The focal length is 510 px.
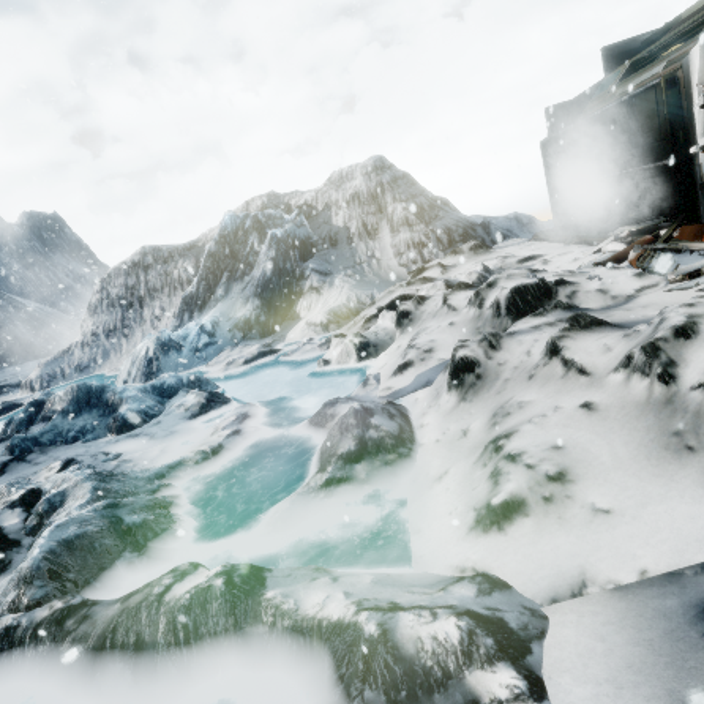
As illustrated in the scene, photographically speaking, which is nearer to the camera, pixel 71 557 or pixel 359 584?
pixel 359 584

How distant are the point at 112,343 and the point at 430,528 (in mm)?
22790

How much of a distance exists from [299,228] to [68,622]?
63.1 feet

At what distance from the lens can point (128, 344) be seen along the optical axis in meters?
23.4

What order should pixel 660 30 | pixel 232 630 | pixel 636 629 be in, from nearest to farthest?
pixel 636 629 → pixel 232 630 → pixel 660 30

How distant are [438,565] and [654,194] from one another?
31.8 ft

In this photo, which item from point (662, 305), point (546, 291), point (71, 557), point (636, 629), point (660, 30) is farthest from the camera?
point (660, 30)

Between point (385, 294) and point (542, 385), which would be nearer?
point (542, 385)

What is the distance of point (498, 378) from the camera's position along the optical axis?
20.7 ft

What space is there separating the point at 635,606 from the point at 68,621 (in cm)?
453

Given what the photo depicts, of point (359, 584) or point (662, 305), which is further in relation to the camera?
point (662, 305)

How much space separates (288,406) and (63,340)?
4125cm

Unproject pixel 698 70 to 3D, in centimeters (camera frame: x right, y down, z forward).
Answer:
(481, -394, 761)

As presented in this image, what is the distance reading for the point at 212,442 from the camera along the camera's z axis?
325 inches

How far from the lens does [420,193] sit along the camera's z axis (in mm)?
21291

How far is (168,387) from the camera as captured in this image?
11.9 metres

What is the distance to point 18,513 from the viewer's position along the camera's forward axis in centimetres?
685

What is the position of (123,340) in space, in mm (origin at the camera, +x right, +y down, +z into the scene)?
(-11139, -561, 23688)

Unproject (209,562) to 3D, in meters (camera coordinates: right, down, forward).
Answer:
(-1.53, 2.23, 5.18)

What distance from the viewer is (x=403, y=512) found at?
5.21 m

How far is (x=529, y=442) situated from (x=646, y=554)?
1381 millimetres

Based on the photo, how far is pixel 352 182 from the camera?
875 inches

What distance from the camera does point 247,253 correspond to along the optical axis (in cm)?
2157
